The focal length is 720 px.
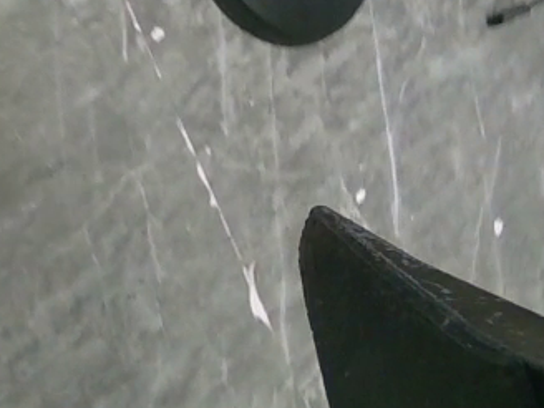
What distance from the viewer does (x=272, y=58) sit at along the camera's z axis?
0.376 meters

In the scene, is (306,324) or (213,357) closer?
(213,357)

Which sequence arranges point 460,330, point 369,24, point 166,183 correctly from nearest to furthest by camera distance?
point 460,330 < point 166,183 < point 369,24

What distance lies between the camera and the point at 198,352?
1.115 ft

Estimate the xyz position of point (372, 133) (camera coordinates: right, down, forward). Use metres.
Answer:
(0.053, -0.040, 0.413)

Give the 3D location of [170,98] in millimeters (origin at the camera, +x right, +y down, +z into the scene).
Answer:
(-49, -50, 338)

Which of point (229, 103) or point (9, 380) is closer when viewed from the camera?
point (9, 380)

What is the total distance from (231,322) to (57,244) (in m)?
0.095

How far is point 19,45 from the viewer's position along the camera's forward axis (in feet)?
0.966

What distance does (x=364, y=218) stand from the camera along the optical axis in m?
0.405

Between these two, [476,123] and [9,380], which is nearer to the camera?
[9,380]

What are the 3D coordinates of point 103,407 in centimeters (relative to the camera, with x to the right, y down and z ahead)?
(-7.3, 8.8, 31.0)

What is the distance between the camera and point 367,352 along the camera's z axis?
118 mm

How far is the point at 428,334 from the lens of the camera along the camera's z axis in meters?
0.096

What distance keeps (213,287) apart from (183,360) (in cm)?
3.6

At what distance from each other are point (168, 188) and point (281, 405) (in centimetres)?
12.0

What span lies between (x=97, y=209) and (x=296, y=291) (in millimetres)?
115

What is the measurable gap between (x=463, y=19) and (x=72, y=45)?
0.261 meters

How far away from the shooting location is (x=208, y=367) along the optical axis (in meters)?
0.342

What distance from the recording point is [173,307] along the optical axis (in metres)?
0.333

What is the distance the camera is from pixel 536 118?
0.497 metres

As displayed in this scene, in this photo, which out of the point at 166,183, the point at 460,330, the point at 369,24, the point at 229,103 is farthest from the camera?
the point at 369,24

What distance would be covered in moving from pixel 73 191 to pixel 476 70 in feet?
0.903
